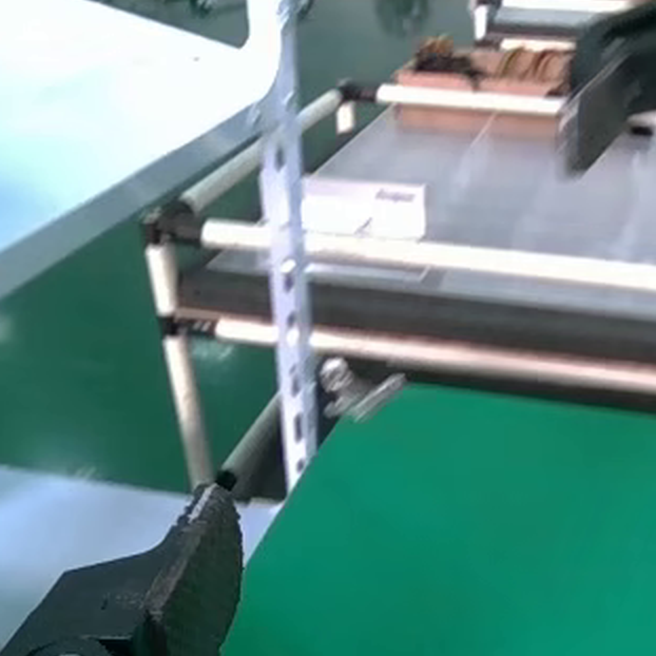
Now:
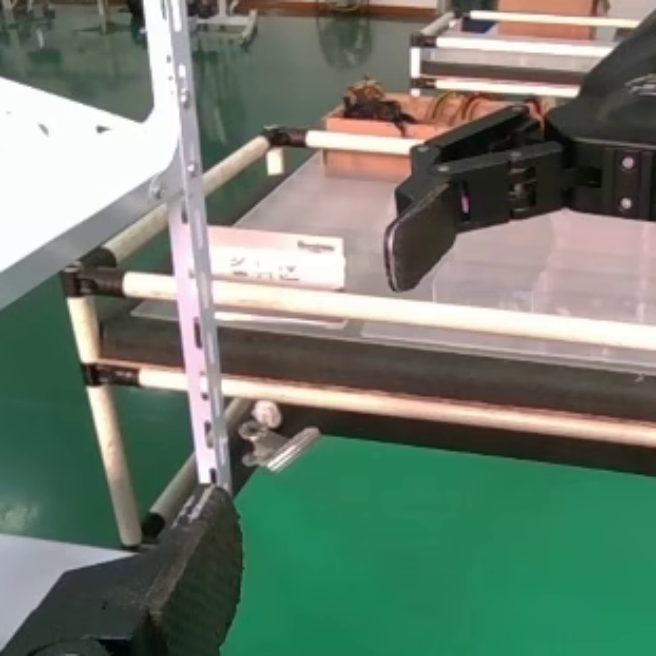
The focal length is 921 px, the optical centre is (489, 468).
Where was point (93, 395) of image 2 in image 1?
[170, 347]
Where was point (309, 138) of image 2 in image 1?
[380, 92]
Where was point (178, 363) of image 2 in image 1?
[258, 310]
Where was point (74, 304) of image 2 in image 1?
[153, 254]
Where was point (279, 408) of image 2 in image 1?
[350, 365]
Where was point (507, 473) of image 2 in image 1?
[598, 424]
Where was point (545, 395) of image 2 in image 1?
[630, 349]
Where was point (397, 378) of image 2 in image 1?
[478, 331]
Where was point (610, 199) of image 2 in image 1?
out of view
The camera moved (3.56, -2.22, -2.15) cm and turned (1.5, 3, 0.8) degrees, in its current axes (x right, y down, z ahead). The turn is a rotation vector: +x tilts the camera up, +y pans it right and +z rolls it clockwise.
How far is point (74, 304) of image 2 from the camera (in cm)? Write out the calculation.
In image 1: (153, 254)
Lens distortion: small
With the camera's turn undone = (153, 254) rotated by (-1.5, -3, -0.8) degrees = (96, 280)
Shift in y = 280 - 304 = -24 px
Pixels from centre = 280 - 468 = -188 px
Depth = (focal length * move down - pixels from centre * move ahead) / shift = (921 * (-2.22) - (-188) * (-2.15)) / (-24) = (-2044.62 - 404.2) / (-24) = -2448.82 / (-24) = 102.0 cm
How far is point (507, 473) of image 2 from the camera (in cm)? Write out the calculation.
In image 1: (598, 424)
Lens distortion: small
With the camera's turn undone = (598, 424) rotated by (-1.5, -3, -0.8) degrees = (549, 447)
Shift in x = 549 - 507 = 42 px
Pixels from centre = 549 - 489 = 60 px
Depth = (focal length * move right - pixels from centre * move ahead) / shift = (921 * 3.56 - 60 * (-2.15)) / 42 = (3278.76 - (-129)) / 42 = 3407.76 / 42 = 81.1 cm
